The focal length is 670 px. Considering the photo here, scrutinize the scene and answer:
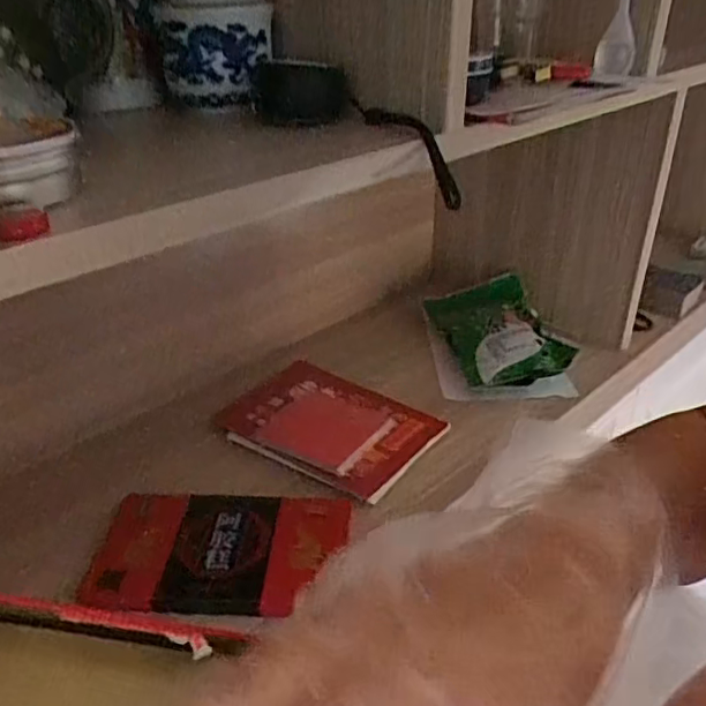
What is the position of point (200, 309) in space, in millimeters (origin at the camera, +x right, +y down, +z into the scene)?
(-173, -49, 764)

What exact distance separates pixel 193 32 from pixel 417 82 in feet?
0.80

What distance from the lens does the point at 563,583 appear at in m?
0.21

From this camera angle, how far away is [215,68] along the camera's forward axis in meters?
0.47

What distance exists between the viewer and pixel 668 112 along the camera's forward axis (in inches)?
27.26

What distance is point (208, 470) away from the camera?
64.7 cm

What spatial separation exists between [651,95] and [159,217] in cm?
53.7

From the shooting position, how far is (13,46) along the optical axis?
1.325 ft

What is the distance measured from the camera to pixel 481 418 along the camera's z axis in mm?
709

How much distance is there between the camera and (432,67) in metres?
0.60

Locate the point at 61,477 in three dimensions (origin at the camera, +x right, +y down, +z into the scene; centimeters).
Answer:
(-26.7, 11.4, 61.9)

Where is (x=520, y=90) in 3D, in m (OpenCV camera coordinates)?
(0.132, -0.206, 0.531)

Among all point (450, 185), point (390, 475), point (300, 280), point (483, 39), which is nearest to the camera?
point (450, 185)

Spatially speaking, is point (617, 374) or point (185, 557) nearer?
point (185, 557)

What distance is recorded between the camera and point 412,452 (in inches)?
25.34

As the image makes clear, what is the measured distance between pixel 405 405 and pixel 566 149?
0.32 m

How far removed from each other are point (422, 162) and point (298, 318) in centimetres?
47.5

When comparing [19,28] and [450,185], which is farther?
[19,28]

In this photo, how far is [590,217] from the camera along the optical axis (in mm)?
819

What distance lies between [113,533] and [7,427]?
0.500 feet

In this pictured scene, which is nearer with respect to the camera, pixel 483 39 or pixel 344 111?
pixel 344 111

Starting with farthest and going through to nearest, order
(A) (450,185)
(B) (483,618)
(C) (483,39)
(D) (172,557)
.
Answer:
(C) (483,39) > (D) (172,557) > (A) (450,185) > (B) (483,618)

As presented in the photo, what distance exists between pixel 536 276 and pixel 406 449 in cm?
35.9
